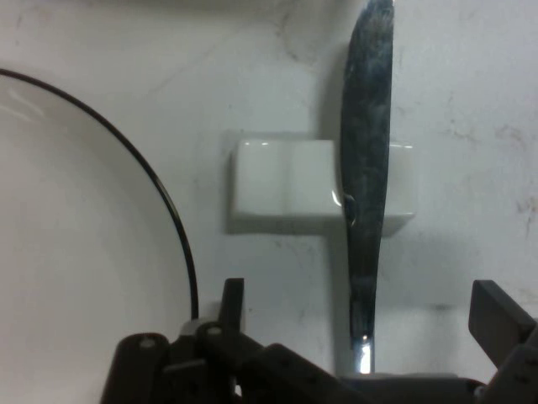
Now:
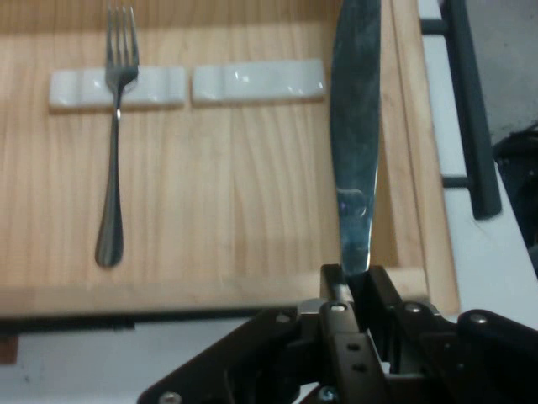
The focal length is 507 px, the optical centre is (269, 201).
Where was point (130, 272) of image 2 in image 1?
out of view
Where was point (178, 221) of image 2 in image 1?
out of view
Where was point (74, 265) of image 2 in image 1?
out of view
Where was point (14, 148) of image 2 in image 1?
out of view
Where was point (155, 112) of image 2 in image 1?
out of view
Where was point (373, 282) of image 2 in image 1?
on the gripper
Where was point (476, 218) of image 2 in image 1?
out of view
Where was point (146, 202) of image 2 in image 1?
out of view
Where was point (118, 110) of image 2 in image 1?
out of view
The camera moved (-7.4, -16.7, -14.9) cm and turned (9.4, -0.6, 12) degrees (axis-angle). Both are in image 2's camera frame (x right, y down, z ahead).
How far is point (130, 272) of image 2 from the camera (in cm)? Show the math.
Match in image 1: out of view, so can't triangulate
Depth by eye ≈ 40.2 cm
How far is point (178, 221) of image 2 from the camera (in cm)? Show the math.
Match in image 1: out of view, so can't triangulate
Depth by eye ≈ 41.3 cm
